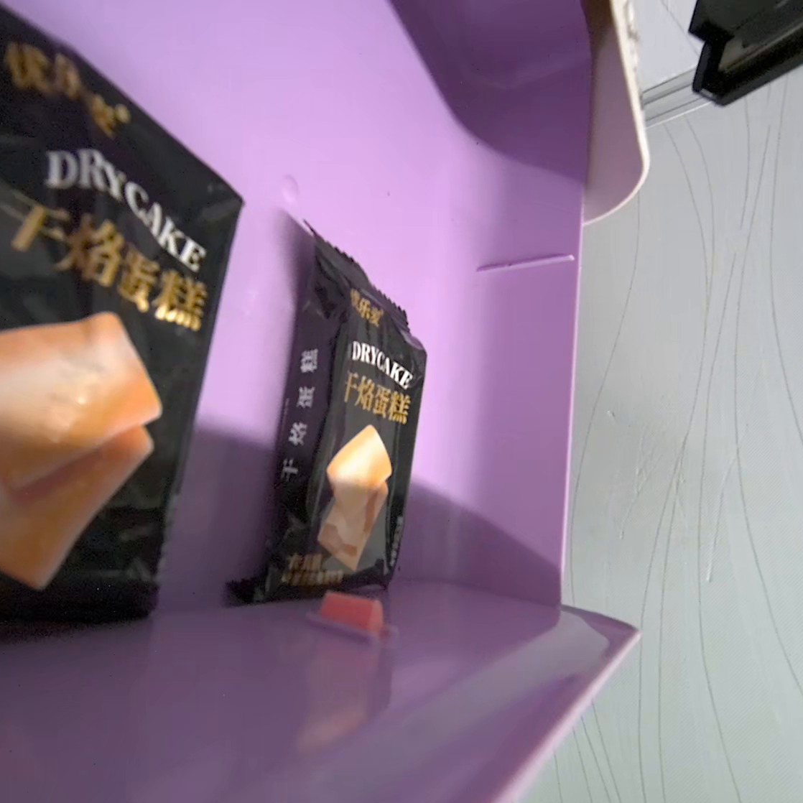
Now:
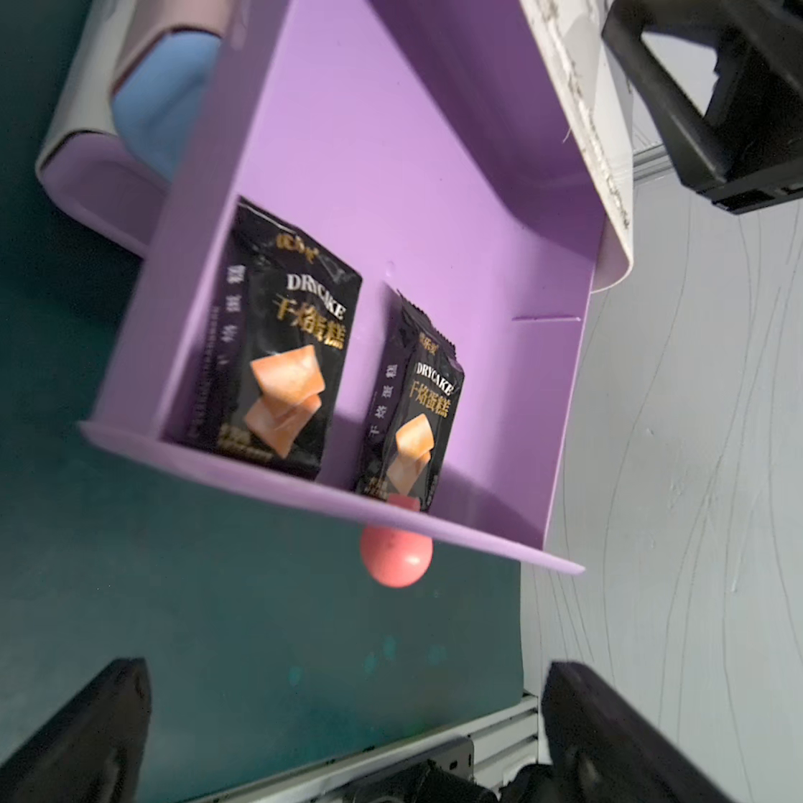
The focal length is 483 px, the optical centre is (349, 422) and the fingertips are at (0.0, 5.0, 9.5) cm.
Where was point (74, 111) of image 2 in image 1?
out of view
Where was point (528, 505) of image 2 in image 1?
[534, 529]
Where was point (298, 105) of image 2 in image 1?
out of view
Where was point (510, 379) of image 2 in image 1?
[484, 352]
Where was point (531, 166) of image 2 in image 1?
[481, 55]
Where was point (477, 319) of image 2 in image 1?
[433, 273]
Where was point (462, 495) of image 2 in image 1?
[439, 524]
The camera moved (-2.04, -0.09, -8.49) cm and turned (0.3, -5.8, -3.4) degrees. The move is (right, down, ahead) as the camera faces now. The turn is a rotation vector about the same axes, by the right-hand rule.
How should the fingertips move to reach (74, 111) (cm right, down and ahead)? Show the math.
In image 1: out of view, so can't triangulate
Estimated depth ≈ 20.3 cm
Right of the camera ≈ -11.6 cm
Down from the camera ≈ -12.2 cm
From the fingertips = (right, down, depth) - fingertips = (-11.6, -12.2, 20.3) - (0.0, 5.0, 9.5) = (-11.6, -17.2, 10.8) cm
Between the fingers? no
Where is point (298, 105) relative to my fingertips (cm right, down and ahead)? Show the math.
In image 1: out of view, so can't triangulate
Estimated depth ≈ 16.1 cm
Right of the camera ≈ -1.7 cm
Down from the camera ≈ -9.9 cm
From the fingertips = (right, down, depth) - fingertips = (-1.7, -9.9, 16.1) - (0.0, 5.0, 9.5) = (-1.7, -14.9, 6.6) cm
Between the fingers? no
